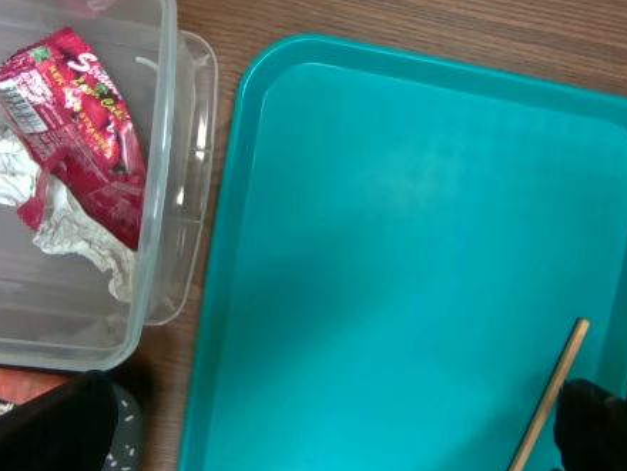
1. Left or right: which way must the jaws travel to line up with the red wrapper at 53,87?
Left, that's it.
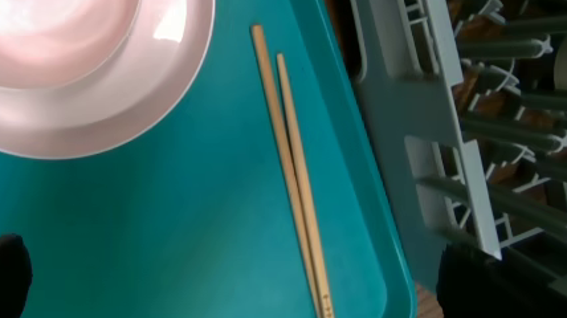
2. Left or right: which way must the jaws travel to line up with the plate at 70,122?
Left, that's it.
